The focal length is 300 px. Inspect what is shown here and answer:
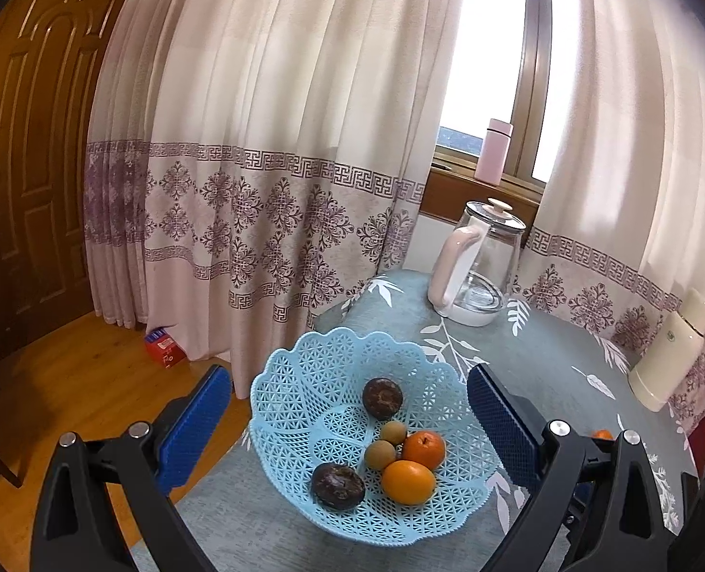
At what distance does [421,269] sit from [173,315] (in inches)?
40.50

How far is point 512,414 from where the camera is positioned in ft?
0.254

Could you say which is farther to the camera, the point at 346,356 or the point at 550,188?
the point at 550,188

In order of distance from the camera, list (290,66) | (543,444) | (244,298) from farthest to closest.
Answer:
(244,298)
(290,66)
(543,444)

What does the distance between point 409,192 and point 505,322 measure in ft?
1.168

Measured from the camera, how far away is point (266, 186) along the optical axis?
705 mm

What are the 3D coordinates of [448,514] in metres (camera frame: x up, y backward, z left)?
(-0.171, -0.163, -0.073)

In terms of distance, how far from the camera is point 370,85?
1.790ft

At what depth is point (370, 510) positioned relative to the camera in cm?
18.1

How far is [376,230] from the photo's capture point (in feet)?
2.180

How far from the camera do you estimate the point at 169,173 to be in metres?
0.855

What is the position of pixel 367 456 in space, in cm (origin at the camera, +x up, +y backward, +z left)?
(-14.3, -21.8, -1.3)

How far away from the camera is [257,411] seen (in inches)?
7.73

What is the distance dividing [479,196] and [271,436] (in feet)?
2.096

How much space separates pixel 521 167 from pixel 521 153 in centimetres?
4.1

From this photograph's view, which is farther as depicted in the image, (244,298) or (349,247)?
(244,298)

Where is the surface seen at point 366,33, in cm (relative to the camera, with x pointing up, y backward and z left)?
(58.0, -49.2, -3.6)

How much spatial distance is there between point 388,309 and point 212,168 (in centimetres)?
70.7

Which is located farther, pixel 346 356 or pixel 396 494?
pixel 346 356

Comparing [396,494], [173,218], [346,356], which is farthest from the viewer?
[173,218]

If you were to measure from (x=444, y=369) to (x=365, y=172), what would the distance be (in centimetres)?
47.9

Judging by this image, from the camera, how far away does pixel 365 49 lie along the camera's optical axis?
509 millimetres

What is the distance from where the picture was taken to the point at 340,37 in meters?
0.509
